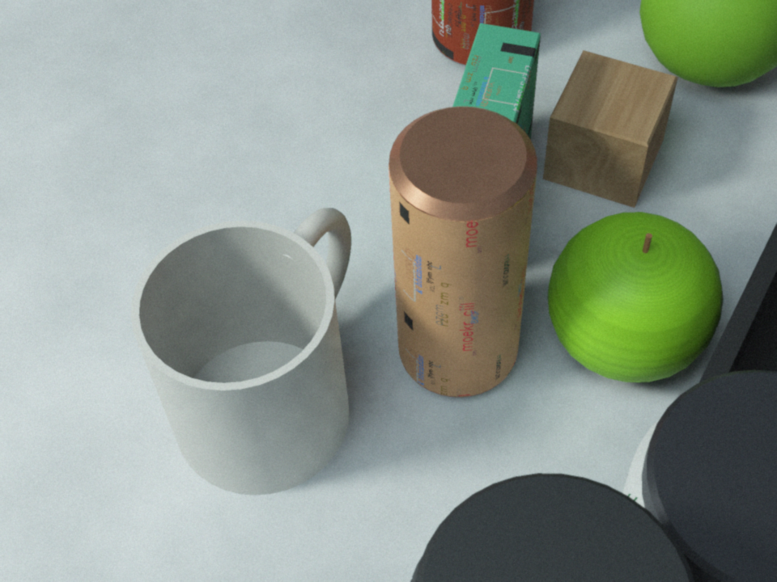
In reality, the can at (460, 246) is 5.1 cm wide.
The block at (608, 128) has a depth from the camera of 54.4 cm.
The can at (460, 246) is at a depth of 42.5 cm.
